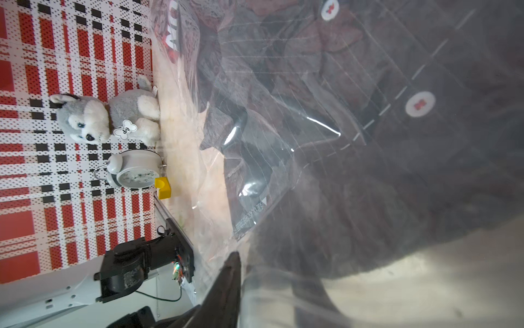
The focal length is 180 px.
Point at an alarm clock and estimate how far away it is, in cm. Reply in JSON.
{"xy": [133, 166], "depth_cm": 48.2}
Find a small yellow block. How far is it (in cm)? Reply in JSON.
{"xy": [162, 185], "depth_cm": 52.6}
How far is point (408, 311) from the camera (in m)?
0.110
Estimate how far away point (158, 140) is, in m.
0.585
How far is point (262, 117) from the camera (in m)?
0.149
